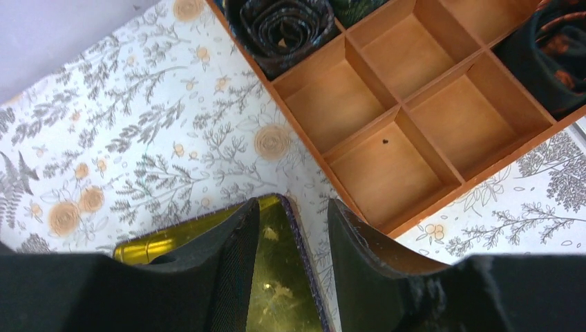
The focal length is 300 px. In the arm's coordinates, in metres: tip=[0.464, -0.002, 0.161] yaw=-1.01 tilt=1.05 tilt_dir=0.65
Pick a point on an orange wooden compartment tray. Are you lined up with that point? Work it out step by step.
Orange wooden compartment tray: pixel (408, 124)
Spot straight below the gripper: (321, 212)
Offset right in the picture: about 0.082 m
Offset up in the picture: about 0.078 m
Picture right, in the arm's axes = (cos(yaw), sin(yaw)) = (cos(-1.01), sin(-1.01)) = (0.532, -0.847)
Picture up, in the arm's axes = (-sin(yaw), cos(yaw)) = (0.847, 0.532)
Move = offset right * picture right + offset up * picture up = 0.082 * (0.532, -0.847) + 0.078 * (0.847, 0.532) = (0.110, -0.028) m
Goal = tip + move = (0.464, -0.002) + (0.110, -0.028) = (0.574, -0.030) m
Distance to move = sqrt(0.110^2 + (-0.028)^2) = 0.114 m
Lined up (within 0.02 m)? 0.114 >= 0.02, so no
